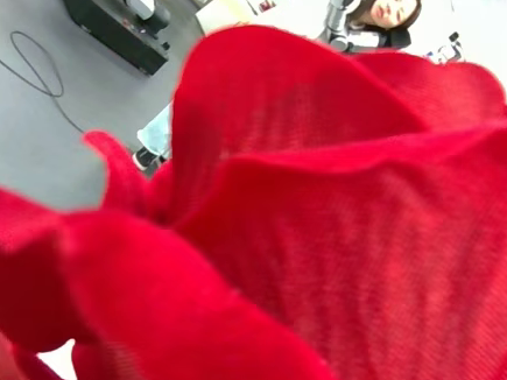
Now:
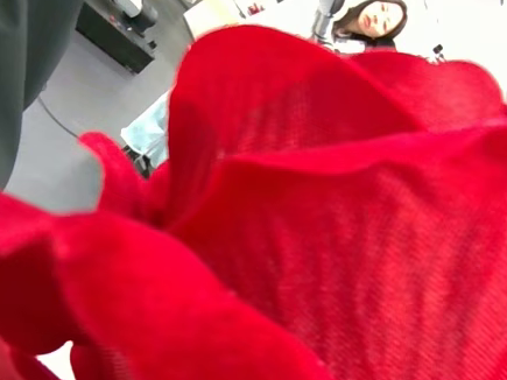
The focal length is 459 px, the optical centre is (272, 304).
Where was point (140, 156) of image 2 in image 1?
[157, 157]
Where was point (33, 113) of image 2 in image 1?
[49, 117]
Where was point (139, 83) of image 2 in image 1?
[153, 84]
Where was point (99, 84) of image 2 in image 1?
[114, 87]
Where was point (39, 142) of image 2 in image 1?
[57, 147]
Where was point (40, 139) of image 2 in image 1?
[58, 143]
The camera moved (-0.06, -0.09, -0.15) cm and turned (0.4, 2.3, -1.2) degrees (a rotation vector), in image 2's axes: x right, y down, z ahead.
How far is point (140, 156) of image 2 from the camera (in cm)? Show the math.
Same point in image 1: (157, 157)
Lens distortion: small
Without the rotation = (157, 157) rotated by (-0.4, -2.3, 1.2) degrees = (141, 156)
Parallax in x = 141 − 140 = 1 px, too small to triangulate
Depth ≈ 253.2 cm
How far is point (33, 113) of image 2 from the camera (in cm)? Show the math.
Same point in image 1: (49, 117)
Lens distortion: small
Without the rotation = (49, 117) rotated by (-0.4, -2.3, 1.2) degrees = (30, 112)
Parallax in x = 30 − 33 = -3 px, too small to triangulate
Depth ≈ 200.6 cm
